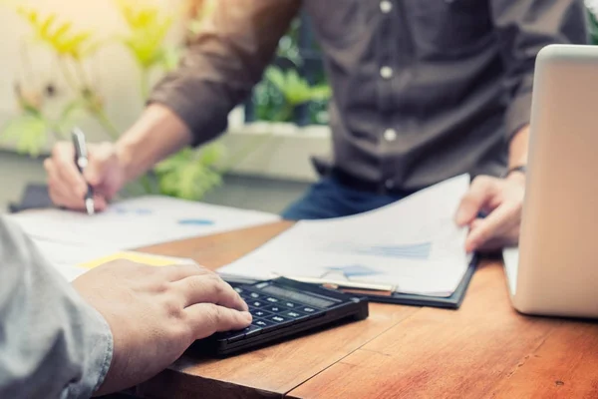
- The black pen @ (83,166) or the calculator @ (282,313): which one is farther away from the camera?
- the black pen
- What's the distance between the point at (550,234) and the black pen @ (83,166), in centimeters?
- around 72 cm
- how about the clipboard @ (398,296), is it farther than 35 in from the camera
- yes
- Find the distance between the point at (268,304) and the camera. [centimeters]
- around 104 cm
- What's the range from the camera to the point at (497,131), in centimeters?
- around 172 cm
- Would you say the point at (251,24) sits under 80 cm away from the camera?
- no
